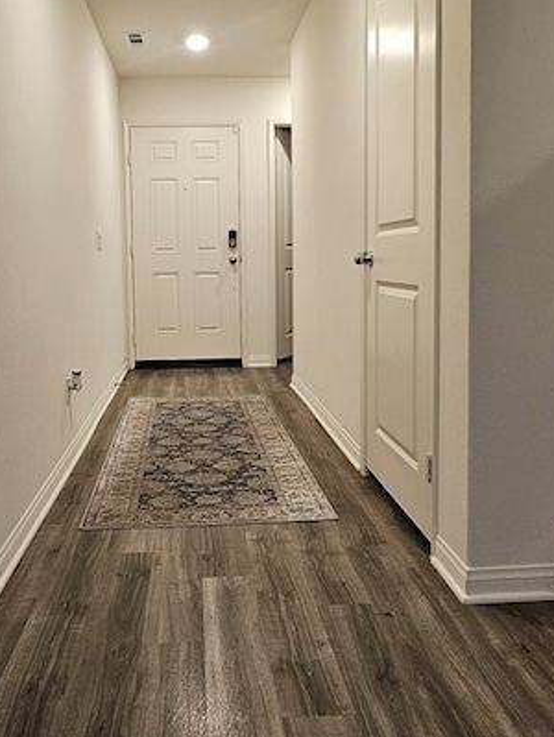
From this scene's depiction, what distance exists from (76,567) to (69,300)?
1.38 m

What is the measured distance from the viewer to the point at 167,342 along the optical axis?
546 centimetres

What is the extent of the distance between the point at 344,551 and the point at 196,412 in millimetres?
1979

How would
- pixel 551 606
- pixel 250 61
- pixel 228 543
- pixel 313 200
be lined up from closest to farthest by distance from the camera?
1. pixel 551 606
2. pixel 228 543
3. pixel 313 200
4. pixel 250 61

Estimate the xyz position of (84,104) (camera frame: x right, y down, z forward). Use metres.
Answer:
(-1.07, -1.47, 3.32)

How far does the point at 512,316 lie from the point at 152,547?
50.2 inches

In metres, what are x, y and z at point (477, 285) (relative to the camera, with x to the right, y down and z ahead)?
(0.50, -0.23, 1.68)

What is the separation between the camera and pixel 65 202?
282cm

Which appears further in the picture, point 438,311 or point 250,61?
point 250,61

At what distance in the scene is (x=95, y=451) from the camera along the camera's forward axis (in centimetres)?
312

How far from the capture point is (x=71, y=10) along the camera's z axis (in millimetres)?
2910

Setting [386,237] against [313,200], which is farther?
[313,200]

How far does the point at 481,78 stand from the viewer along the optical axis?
158 centimetres

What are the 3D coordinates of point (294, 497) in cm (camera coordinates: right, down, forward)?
(5, 47, 251)

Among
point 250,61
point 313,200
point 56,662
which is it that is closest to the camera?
point 56,662

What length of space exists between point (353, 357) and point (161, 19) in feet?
8.28

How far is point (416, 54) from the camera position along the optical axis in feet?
6.38

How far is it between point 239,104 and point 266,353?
211cm

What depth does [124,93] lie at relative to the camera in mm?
5017

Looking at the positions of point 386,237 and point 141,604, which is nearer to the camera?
point 141,604

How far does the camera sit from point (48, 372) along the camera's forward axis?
2462mm

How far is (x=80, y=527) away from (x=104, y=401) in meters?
1.81

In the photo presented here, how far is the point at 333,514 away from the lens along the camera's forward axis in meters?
2.36
